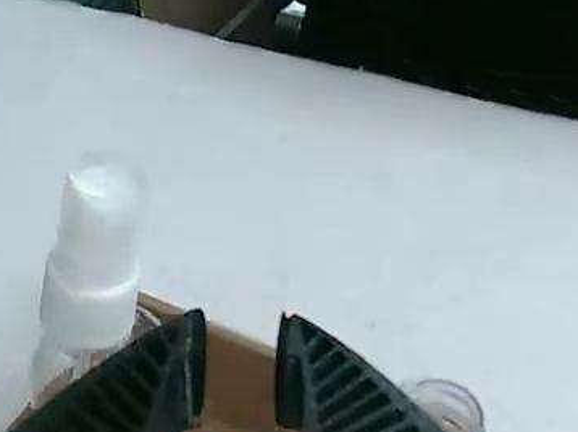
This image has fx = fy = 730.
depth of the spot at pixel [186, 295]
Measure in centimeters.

40.9

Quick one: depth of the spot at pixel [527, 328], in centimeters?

38.8

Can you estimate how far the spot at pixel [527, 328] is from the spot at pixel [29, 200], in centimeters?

31.0

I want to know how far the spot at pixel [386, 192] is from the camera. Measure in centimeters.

48.1

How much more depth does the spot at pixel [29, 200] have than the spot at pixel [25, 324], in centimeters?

7.7

